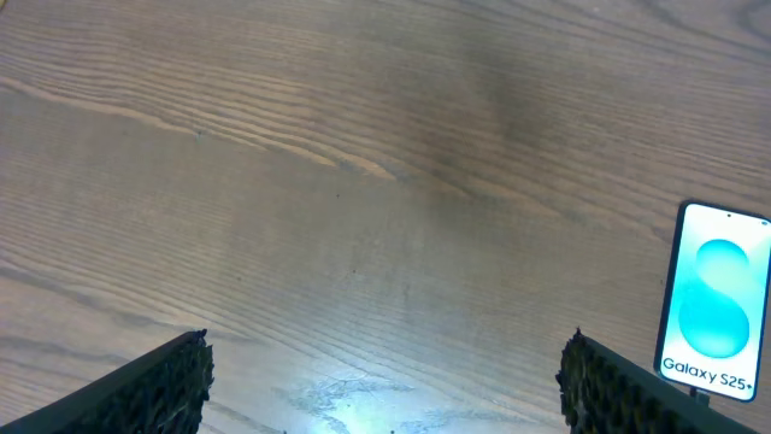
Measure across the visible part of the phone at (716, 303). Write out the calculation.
True span ≈ 15.6 cm
Opposite edges: (703, 388), (731, 210)
Span in the image = √((731 - 703)² + (388 - 210)²) = 180 px
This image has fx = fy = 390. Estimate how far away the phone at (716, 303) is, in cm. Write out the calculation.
Depth = focal length · true span / span in the image = 390 · 15.6 / 180 = 33.8 cm
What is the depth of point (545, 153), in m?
0.377
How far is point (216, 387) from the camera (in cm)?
36.0
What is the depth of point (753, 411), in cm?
32.0
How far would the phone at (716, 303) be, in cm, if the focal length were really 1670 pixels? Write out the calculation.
Depth = focal length · true span / span in the image = 1670 · 15.6 / 180 = 144.7 cm
